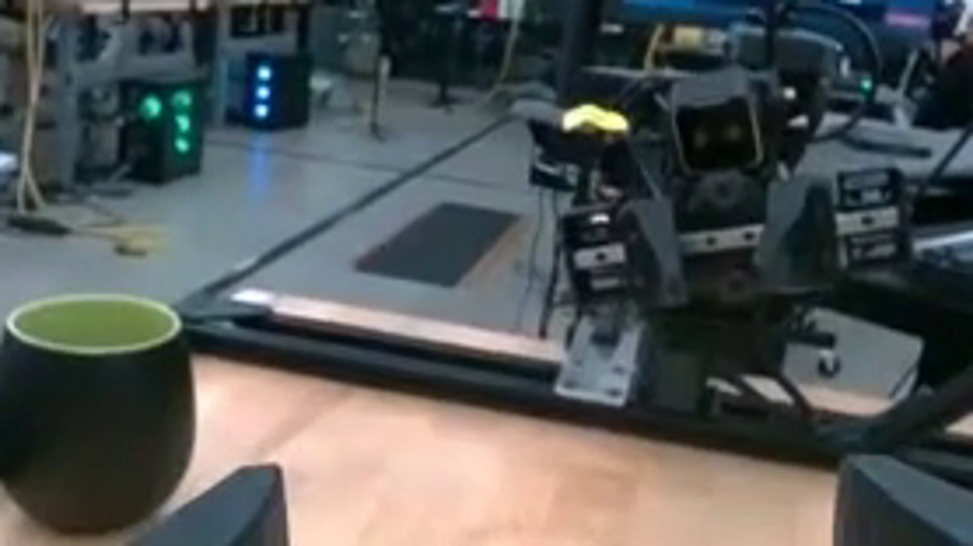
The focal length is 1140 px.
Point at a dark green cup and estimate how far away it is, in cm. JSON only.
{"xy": [96, 411], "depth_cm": 53.9}
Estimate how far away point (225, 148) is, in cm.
554.0
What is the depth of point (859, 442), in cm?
75.5
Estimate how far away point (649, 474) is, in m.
0.72
